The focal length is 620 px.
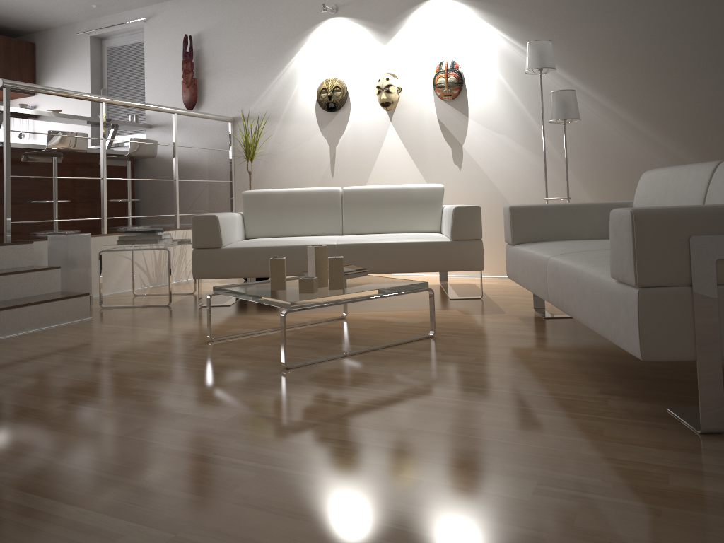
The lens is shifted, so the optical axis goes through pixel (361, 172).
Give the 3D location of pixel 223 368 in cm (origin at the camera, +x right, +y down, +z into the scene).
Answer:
(-53, 75, 238)

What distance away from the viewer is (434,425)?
1705mm

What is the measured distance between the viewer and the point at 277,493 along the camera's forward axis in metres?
1.33

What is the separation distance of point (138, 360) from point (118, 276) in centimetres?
236

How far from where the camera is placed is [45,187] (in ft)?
18.4

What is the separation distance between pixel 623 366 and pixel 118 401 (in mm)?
1740

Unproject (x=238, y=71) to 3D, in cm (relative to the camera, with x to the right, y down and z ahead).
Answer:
(-120, -98, 604)

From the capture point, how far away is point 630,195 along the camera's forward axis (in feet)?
14.5

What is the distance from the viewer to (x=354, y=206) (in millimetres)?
4376

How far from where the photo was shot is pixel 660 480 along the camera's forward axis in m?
1.33

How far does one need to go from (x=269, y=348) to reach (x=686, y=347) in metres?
1.69

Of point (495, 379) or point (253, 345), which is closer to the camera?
point (495, 379)

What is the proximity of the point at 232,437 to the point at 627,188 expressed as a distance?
3.60m

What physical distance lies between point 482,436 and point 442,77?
12.2 ft

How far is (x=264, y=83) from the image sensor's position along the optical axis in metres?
5.90

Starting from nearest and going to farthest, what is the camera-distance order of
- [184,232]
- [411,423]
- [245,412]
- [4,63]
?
[411,423], [245,412], [184,232], [4,63]

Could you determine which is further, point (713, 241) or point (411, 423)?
point (411, 423)

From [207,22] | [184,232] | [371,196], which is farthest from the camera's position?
[207,22]

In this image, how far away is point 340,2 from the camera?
5.54 metres

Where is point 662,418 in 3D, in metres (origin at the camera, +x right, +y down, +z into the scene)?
(0.82, 0.67, 1.70)

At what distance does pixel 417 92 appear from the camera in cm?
517

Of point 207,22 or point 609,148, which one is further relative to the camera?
point 207,22

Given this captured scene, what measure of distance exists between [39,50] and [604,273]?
7.41 meters
